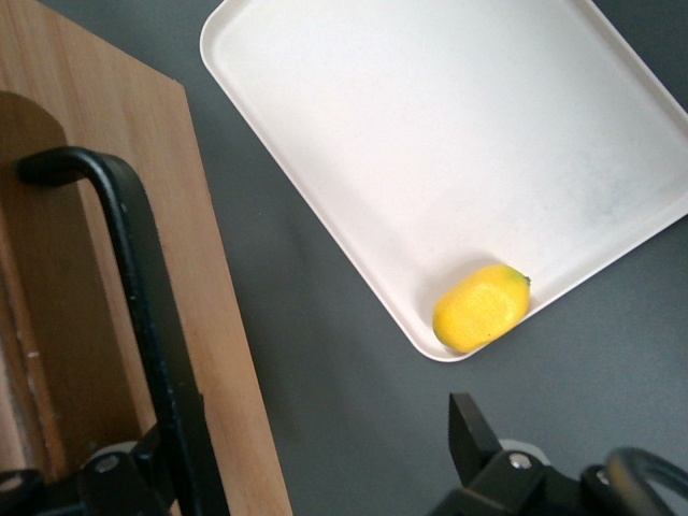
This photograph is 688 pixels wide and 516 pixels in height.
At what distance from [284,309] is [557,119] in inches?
11.44

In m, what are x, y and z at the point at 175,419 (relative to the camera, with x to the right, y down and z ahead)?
(-0.045, 0.042, 0.108)

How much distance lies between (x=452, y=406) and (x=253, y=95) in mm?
346

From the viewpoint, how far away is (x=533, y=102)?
1.097 ft

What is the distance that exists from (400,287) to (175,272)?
0.736ft

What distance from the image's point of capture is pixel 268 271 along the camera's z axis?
403 millimetres

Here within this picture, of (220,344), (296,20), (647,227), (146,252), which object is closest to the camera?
(146,252)

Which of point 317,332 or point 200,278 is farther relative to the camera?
point 317,332

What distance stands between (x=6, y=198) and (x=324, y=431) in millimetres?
353

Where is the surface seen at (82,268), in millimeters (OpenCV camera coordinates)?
(-87, 3, 134)

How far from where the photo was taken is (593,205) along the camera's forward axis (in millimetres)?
332

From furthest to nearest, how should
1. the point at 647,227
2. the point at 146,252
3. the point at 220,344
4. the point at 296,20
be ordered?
the point at 296,20 > the point at 647,227 > the point at 220,344 > the point at 146,252

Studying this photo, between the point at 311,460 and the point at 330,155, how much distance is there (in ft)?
0.981

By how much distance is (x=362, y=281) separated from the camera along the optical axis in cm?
38.2

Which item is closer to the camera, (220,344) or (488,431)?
(488,431)

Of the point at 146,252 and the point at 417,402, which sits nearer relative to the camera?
the point at 146,252

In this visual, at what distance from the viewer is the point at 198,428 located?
115mm

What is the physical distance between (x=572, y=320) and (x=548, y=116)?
0.170m

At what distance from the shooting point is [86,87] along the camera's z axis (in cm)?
16.7

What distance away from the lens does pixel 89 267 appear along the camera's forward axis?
0.452 ft

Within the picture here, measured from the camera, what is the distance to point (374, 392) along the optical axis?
1.280 feet

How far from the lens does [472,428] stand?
0.368 feet

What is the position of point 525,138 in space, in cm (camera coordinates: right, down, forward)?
(14.5, -9.9, 33.8)
